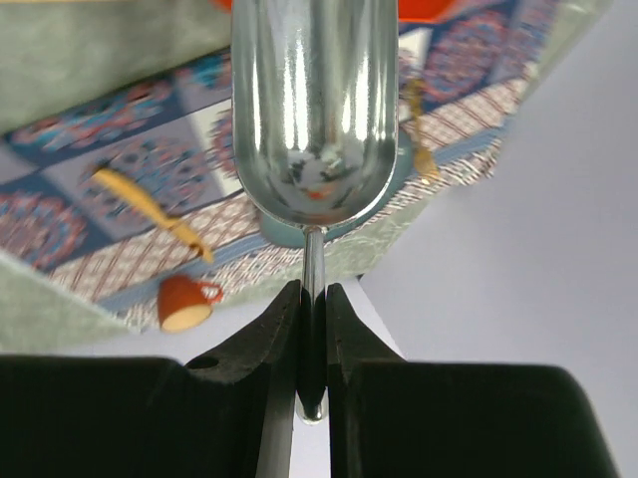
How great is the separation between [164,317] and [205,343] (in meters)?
0.194

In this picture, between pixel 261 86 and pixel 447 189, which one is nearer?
pixel 261 86

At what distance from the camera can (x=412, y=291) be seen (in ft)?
2.527

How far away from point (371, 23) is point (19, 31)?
0.727 ft

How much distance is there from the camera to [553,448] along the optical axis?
0.030 m

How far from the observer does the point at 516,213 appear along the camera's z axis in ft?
2.002

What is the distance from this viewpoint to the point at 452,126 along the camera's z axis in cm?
52.5

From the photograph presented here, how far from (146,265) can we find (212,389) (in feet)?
1.469

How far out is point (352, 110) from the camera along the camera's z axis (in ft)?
0.379

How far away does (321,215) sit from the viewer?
0.413 feet

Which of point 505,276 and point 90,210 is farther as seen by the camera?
point 505,276

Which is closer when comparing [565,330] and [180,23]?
[180,23]

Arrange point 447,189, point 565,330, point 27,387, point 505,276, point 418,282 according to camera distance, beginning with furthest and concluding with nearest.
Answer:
1. point 418,282
2. point 447,189
3. point 505,276
4. point 565,330
5. point 27,387

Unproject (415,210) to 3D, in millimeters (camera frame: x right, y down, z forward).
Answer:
(158, -48, 702)

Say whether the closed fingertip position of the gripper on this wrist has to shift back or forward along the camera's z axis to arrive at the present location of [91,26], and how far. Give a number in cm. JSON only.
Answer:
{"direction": "forward", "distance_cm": 8.3}

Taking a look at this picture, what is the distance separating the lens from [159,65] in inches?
10.69

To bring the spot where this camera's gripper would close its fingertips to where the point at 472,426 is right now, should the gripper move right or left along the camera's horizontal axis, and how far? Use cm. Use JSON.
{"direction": "right", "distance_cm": 1.7}

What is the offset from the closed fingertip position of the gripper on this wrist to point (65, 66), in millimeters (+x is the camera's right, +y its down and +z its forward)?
(-159, -126, 94)

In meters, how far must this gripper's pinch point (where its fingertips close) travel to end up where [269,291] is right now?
0.546

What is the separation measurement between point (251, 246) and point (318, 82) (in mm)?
429

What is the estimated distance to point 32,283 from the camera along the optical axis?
1.257 feet

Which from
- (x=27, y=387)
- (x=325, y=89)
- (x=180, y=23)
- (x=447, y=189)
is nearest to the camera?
(x=27, y=387)

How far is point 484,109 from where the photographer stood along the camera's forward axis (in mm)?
525

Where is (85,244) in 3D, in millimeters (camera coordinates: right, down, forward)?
(-233, 7, 374)

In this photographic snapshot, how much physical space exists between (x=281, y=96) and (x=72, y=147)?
0.790ft

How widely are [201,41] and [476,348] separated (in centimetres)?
62.3

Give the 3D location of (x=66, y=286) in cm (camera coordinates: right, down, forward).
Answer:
(-27.4, 5.1, 40.7)
